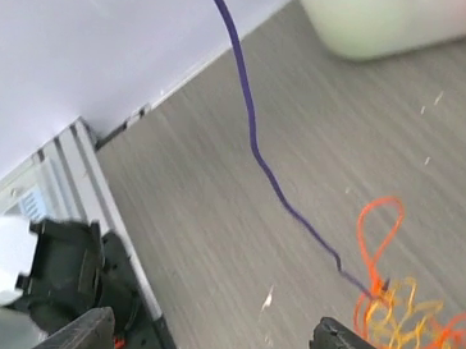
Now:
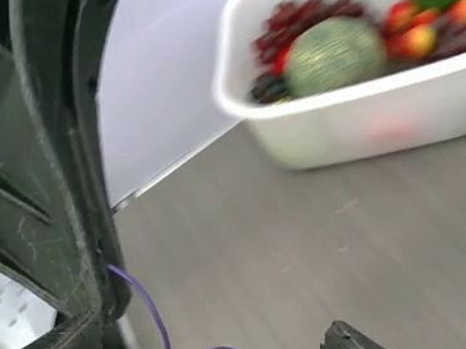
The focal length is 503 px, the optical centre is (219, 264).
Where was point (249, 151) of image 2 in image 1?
[292, 42]
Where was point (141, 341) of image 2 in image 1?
[157, 288]
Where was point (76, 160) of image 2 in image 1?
moved
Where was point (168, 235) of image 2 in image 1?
[189, 153]
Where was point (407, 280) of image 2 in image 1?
out of view
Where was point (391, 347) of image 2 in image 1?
out of view
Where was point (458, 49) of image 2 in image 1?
out of view
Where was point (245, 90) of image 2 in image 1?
out of view
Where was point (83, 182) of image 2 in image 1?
moved
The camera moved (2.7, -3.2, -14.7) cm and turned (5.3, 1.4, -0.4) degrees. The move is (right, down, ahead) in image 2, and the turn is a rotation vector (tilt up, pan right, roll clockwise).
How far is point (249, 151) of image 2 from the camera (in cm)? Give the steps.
In image 1: (292, 42)
Lens distortion: small
Corrected for the turn = (292, 42) rotated by (-5.3, -1.4, 0.4) degrees = (278, 97)
Disparity in y = 97 - 151 = -54 px
Pixels from centre = 97 - 264 = -167 px
Depth = (focal length · move down - pixels from centre · move ahead) / disparity = (503 · (-3.2) - (-167) · (-14.7)) / (-54) = (-1609.6 - 2454.9) / (-54) = -4064.5 / (-54) = 75.3 cm
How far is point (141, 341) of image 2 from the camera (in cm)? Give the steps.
In image 1: (157, 288)
Lens distortion: small
Corrected for the turn = (157, 288) rotated by (-5.3, -1.4, 0.4) degrees = (144, 335)
Disparity in y = 335 - 341 = -6 px, too small to triangulate
Estimated depth ≈ 66.2 cm
